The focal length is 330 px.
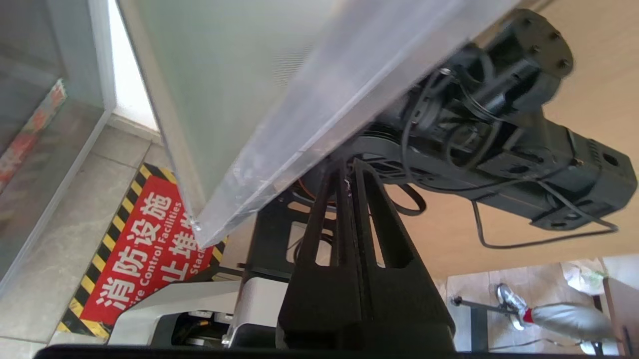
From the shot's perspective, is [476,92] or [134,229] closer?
[476,92]

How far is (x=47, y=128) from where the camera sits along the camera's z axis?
2.431 ft

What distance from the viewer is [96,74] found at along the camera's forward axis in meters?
0.899

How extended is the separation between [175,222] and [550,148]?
119.3 centimetres

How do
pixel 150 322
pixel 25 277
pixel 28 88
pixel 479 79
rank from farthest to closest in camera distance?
pixel 25 277
pixel 150 322
pixel 28 88
pixel 479 79

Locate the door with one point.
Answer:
(279, 94)

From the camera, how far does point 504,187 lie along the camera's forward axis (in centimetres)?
34.9

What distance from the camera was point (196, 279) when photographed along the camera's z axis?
1.003m

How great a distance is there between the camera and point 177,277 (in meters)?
1.152

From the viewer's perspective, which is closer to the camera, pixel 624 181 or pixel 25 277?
pixel 624 181

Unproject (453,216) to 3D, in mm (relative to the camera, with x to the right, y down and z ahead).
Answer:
(421, 113, 1030)

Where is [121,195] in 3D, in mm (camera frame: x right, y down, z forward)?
(-709, 51, 1146)

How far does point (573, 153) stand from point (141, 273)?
1.219 m

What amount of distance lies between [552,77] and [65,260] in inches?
50.75

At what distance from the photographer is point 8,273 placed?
2.653ft

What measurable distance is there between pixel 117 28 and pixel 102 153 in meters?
0.510

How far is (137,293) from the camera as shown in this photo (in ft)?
3.560

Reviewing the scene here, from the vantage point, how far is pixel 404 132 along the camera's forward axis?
0.866 feet

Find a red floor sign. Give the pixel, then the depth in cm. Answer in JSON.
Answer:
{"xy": [145, 244], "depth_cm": 113.4}
